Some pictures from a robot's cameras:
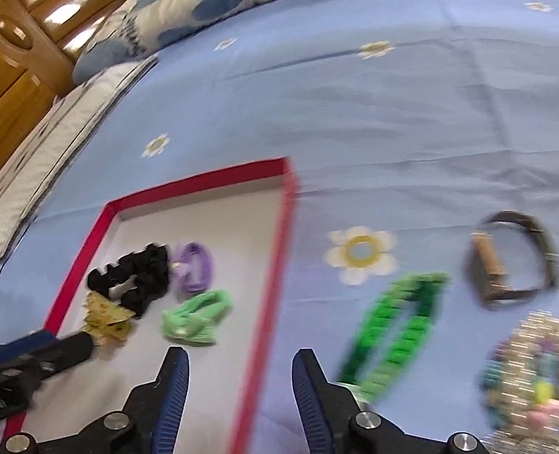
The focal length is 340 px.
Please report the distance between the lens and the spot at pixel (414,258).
195 millimeters

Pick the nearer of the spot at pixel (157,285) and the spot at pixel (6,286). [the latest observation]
The spot at pixel (157,285)

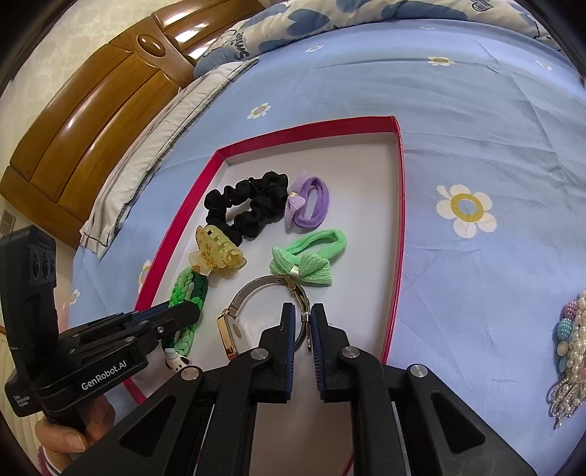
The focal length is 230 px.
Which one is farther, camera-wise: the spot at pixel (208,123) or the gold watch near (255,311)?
The spot at pixel (208,123)

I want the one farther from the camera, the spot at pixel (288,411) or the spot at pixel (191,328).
The spot at pixel (191,328)

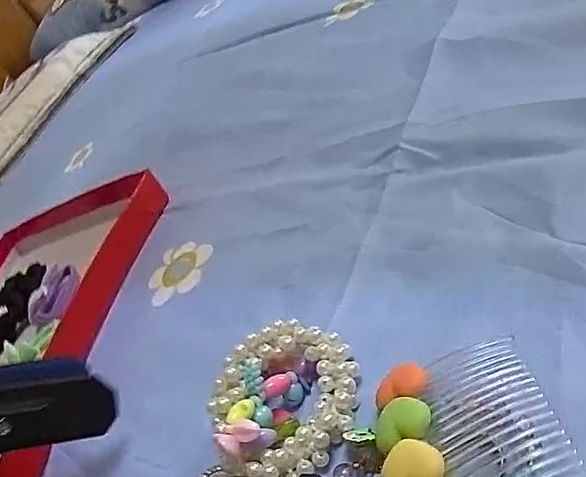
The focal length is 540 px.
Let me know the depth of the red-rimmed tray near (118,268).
324 millimeters

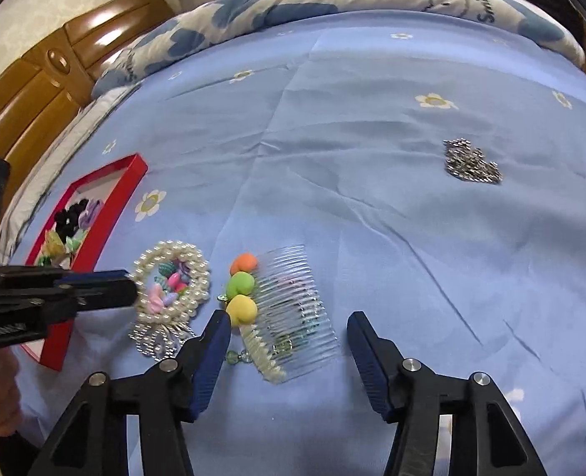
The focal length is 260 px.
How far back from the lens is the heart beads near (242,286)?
141 millimeters

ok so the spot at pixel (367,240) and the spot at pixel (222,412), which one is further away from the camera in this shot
The spot at pixel (367,240)

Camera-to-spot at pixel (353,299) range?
135 millimeters

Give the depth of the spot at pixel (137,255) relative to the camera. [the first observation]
264 millimeters

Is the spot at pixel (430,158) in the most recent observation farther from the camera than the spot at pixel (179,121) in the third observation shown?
No

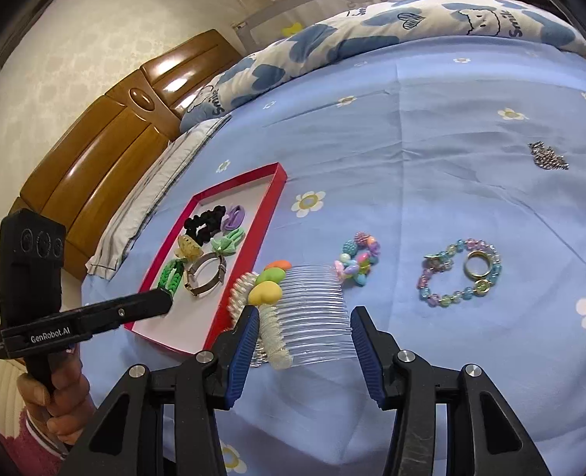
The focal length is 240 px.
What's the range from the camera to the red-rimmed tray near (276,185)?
326 millimeters

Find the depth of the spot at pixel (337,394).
133 millimeters

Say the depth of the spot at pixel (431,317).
137 millimeters

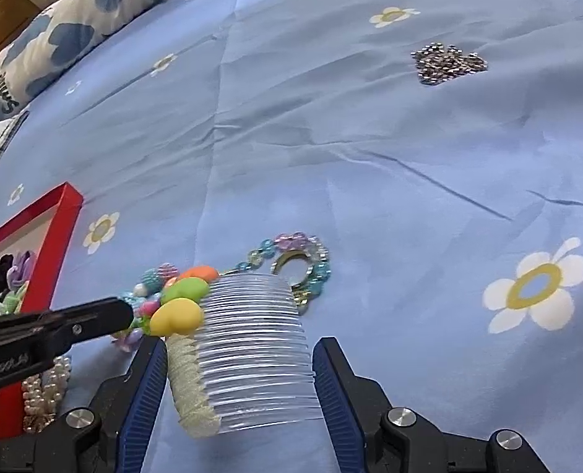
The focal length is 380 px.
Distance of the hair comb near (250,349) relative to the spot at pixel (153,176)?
238 millimeters

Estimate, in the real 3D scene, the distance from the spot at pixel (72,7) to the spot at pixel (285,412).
1071 millimeters

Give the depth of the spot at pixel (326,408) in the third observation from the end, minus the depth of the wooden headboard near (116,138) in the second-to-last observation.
-731 millimeters

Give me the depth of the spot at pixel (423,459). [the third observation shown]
136 millimeters

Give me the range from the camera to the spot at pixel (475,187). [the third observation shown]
230 millimeters

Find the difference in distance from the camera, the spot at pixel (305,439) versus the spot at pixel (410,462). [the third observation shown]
32 millimeters

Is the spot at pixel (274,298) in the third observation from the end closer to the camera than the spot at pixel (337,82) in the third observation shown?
Yes

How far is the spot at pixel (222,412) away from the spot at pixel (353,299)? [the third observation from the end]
97 millimeters

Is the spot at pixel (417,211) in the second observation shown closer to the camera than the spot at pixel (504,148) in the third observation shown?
Yes

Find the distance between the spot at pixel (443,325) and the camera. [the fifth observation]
129 millimeters

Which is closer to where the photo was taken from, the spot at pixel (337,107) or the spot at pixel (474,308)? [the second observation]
The spot at pixel (474,308)

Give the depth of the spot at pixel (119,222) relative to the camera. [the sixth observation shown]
299 millimeters

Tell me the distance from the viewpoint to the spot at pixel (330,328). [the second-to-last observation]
118 millimeters

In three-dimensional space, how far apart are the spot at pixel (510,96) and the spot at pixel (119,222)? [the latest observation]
310 millimeters

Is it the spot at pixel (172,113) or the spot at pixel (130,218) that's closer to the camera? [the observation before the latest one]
The spot at pixel (130,218)

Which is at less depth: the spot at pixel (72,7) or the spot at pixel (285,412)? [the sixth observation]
The spot at pixel (285,412)

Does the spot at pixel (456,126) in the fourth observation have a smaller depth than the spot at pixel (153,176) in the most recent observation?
Yes

